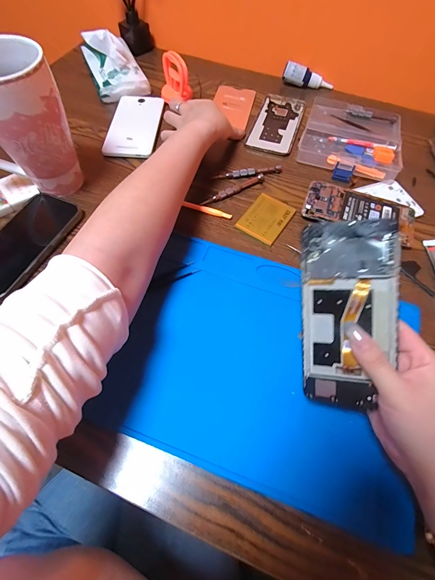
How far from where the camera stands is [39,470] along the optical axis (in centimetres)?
17.4

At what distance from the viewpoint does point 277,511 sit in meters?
0.24

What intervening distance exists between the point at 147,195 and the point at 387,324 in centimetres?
23.0

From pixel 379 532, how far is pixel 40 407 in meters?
0.27

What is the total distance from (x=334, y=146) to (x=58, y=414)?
51.4 cm

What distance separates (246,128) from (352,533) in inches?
20.98

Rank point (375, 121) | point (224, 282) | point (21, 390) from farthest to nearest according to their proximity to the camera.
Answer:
point (375, 121) → point (224, 282) → point (21, 390)

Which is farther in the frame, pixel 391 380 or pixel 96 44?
pixel 96 44

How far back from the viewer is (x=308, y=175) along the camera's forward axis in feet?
1.46

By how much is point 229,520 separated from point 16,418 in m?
0.18

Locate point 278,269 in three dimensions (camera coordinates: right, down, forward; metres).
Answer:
(0.073, -0.024, 0.352)

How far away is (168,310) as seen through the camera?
32.7cm

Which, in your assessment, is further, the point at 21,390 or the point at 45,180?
the point at 45,180

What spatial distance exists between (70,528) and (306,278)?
44.0 cm

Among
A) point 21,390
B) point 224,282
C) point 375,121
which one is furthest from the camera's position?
point 375,121

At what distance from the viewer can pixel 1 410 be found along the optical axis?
0.506 feet

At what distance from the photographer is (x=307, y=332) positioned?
0.838 ft

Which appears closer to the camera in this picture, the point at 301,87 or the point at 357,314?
the point at 357,314

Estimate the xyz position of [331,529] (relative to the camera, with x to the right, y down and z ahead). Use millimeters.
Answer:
(92, 194, 239)

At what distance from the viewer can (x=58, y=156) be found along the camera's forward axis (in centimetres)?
35.6

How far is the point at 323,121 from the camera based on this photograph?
0.49 meters

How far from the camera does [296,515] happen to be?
0.24 meters

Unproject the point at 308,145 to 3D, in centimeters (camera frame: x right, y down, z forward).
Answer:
(14.6, -23.2, 47.3)
